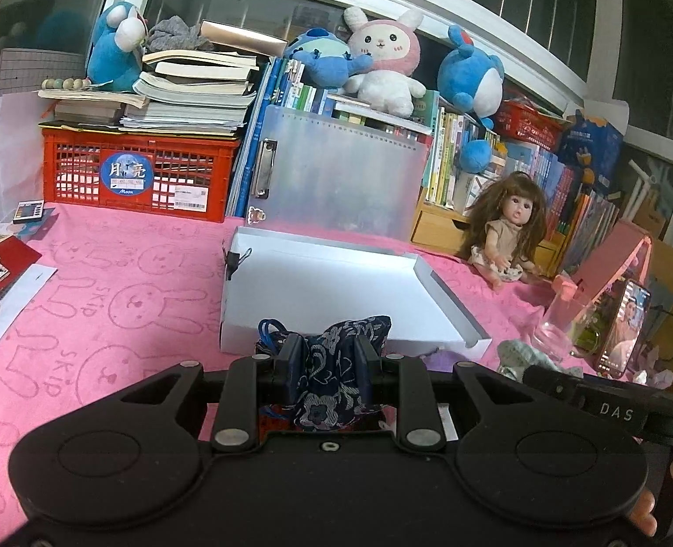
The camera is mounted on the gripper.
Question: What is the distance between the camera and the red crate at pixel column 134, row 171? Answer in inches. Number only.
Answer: 18.4

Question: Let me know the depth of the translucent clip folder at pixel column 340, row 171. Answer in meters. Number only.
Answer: 0.571

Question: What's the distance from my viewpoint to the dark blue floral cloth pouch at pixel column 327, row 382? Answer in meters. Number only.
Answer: 0.141

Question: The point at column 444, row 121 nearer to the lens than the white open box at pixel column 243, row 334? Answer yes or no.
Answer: No

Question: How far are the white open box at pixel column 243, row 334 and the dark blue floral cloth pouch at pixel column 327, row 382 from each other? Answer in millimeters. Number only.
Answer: 152

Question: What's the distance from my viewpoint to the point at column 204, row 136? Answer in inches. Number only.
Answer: 18.0

